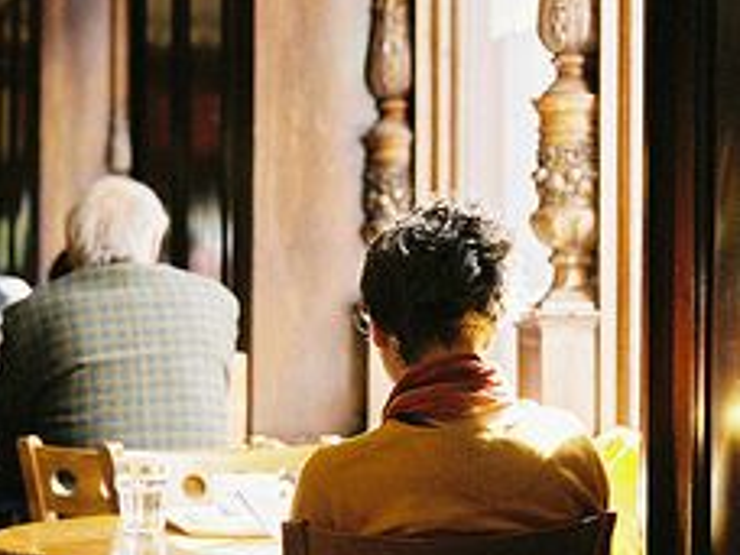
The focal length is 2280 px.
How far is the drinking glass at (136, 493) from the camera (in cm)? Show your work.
Edges: (139, 452), (139, 535)
True size ≈ 13.9 cm
Apparent size = 535 - 452 = 83 px
Depth = focal length × true size / apparent size = 2280 × 13.9 / 83 = 381.8 cm
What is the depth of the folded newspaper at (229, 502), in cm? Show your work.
Edges: (167, 508), (290, 508)
True size ≈ 21.0 cm
Apparent size = 290 - 167 = 123 px
Depth = focal length × true size / apparent size = 2280 × 21.0 / 123 = 389.3 cm
